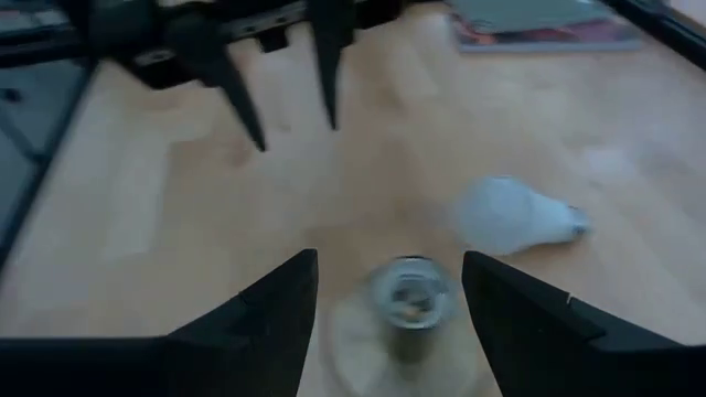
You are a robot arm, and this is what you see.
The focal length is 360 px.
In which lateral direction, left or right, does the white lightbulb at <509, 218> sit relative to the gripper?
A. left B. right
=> B
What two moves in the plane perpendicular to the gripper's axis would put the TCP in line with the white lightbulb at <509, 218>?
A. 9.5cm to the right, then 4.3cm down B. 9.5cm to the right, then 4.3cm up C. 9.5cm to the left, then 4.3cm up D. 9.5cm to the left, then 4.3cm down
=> A
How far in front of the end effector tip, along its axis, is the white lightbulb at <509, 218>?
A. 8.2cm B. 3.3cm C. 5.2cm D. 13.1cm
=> D
